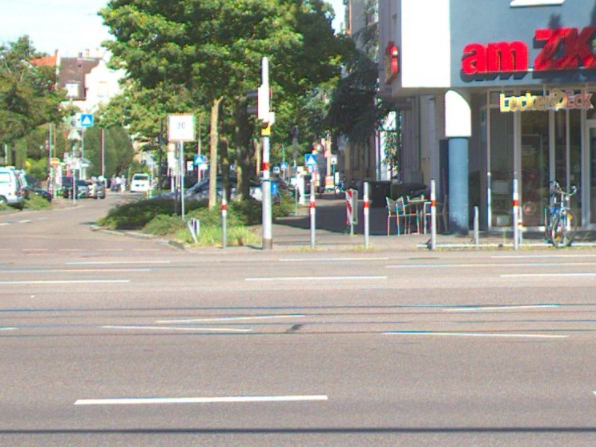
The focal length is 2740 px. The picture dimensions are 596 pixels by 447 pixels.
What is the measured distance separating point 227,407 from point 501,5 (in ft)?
132

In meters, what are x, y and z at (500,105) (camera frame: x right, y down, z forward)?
(4.90, -2.86, 66.50)

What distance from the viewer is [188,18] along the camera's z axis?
68917mm

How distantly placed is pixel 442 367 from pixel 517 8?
123 ft

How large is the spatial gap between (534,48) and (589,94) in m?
1.50

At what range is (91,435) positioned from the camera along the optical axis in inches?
565

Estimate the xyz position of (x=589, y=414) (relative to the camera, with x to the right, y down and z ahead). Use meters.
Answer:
(1.60, 1.04, 15.03)

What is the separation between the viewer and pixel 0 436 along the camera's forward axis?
14.5 metres

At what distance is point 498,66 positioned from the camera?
55.5m

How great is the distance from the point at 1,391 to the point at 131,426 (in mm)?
2339

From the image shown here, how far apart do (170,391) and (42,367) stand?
7.02 feet

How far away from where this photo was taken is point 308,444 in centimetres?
1379

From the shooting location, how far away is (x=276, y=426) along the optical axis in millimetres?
14691

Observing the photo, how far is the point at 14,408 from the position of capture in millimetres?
15896

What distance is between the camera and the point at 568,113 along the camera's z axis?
60.3 metres

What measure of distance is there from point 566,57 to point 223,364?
3609 centimetres

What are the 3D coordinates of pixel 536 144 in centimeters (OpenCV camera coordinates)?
(531, -175, 6113)

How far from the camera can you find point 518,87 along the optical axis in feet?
189
